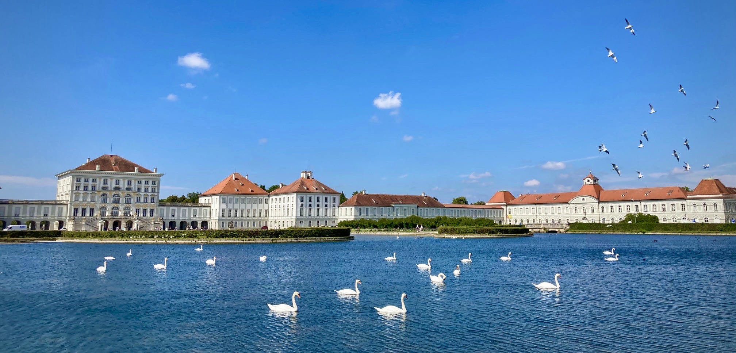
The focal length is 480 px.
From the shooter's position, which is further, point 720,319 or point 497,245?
point 497,245

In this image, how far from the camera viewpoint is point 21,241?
57.3 metres

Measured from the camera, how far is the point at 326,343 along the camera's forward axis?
14.6 m

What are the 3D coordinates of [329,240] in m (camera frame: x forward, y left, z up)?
(63.34, 4.99, -8.30)

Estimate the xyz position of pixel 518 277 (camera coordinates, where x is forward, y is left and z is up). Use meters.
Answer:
(27.94, -8.66, -5.85)

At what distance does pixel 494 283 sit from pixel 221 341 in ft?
52.3

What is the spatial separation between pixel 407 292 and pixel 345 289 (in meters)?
2.97

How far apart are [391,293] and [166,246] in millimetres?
38572

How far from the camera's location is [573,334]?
1528 cm

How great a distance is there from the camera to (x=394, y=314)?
18016 millimetres

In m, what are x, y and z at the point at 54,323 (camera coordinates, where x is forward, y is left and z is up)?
(17.09, 11.04, -5.18)

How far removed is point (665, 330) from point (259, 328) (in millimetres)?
13309

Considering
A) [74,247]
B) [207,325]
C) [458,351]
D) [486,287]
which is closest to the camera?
[458,351]

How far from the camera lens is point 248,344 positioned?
1455 cm

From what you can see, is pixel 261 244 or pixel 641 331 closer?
pixel 641 331

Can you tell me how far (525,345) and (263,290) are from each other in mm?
13670

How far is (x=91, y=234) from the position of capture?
59.2 meters

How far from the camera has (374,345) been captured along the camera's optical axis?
46.6ft

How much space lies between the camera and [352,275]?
28.8 m

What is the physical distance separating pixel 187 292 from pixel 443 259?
73.7ft

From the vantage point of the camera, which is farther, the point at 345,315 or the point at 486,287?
the point at 486,287

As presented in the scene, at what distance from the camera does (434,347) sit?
14.1 m

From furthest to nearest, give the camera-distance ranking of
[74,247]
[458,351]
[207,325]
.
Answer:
1. [74,247]
2. [207,325]
3. [458,351]
